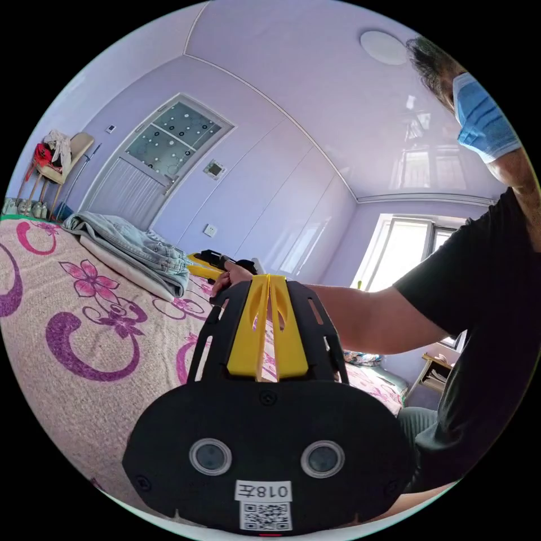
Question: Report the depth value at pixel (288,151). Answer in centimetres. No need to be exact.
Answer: Maybe 188 cm.

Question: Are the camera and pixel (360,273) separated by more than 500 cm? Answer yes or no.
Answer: no

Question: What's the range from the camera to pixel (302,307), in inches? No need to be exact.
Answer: About 4 in.

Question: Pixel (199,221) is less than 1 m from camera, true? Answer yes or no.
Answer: no

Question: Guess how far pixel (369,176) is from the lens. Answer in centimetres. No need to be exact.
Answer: It's roughly 207 cm from the lens.

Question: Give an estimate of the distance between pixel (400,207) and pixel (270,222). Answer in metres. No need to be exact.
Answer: They're about 2.27 m apart.

